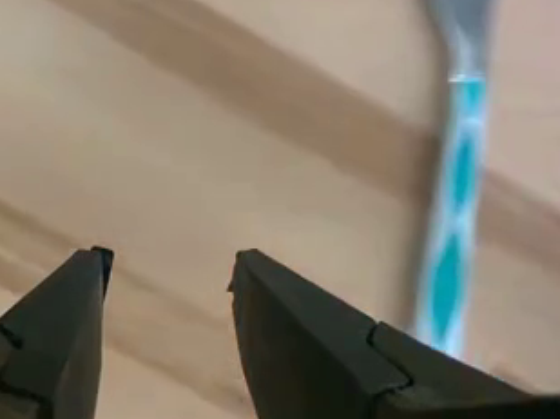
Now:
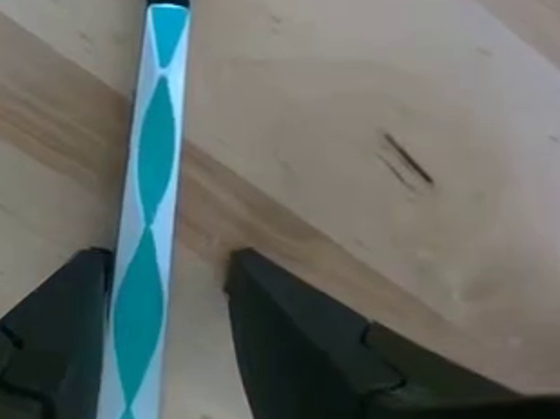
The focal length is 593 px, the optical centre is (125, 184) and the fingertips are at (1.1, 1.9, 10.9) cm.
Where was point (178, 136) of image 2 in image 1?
[480, 164]
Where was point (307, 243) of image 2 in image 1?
out of view
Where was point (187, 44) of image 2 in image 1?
[487, 103]
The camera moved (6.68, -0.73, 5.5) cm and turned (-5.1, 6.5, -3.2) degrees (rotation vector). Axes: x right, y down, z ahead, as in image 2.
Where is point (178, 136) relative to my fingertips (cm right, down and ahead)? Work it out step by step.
Same point in image 1: (480, 164)
Lens distortion: small
Corrected for the turn = (480, 164) rotated by (5.1, -6.5, 3.2) degrees = (398, 131)
Disparity in x = 398 - 178 = 220 px
Pixels from centre = 398 - 125 = 273 px
Depth = (focal length * move right - pixels from centre * move ahead) / disparity = (593 * 6.68 - 273 * 5.5) / 220 = (3961.24 - 1501.5) / 220 = 2459.74 / 220 = 11.2 cm
Right of the camera = (x - centre x) * depth / focal length = (178 - 125) * 11.2 / 593 = 1.0 cm
Down from the camera = (y - centre y) * depth / focal length = (136 - 184) * 11.2 / 593 = -0.9 cm
Offset = (right, down, depth) - fingertips = (1.0, -0.9, 11.2) - (1.1, 1.9, 10.9) = (-0.1, -2.8, 0.3) cm
Between the fingers? no
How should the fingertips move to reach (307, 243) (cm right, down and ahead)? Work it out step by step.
Same point in image 1: out of view, so can't triangulate
Depth ≈ 11.6 cm
Right of the camera = (x - centre x) * depth / focal length = (307 - 125) * 11.6 / 593 = 3.6 cm
Down from the camera = (y - centre y) * depth / focal length = (243 - 184) * 11.6 / 593 = 1.2 cm
Offset = (right, down, depth) - fingertips = (3.6, 1.2, 11.6) - (1.1, 1.9, 10.9) = (2.5, -0.7, 0.7) cm
Between the fingers? maybe
